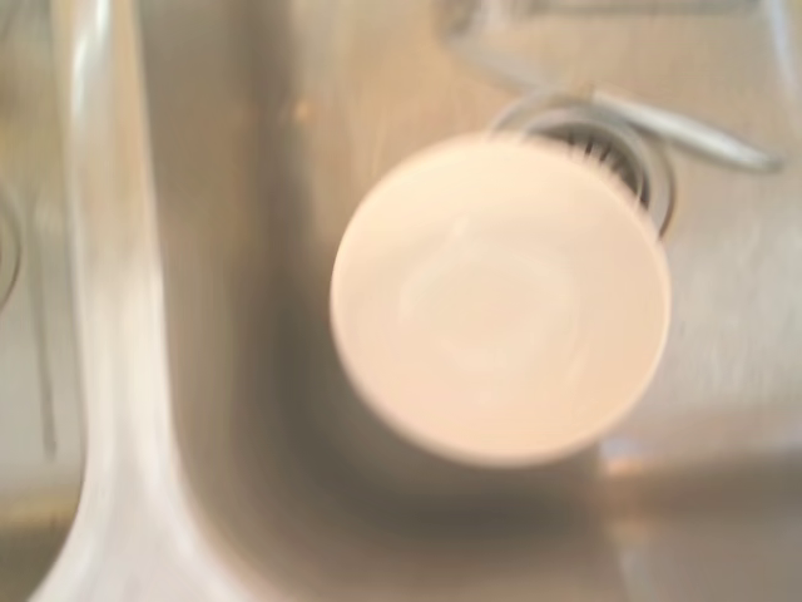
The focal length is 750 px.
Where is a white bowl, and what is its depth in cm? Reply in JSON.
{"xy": [503, 289], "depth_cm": 35.0}
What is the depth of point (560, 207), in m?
0.340
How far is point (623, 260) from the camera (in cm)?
33.8
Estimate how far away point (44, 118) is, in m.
0.445
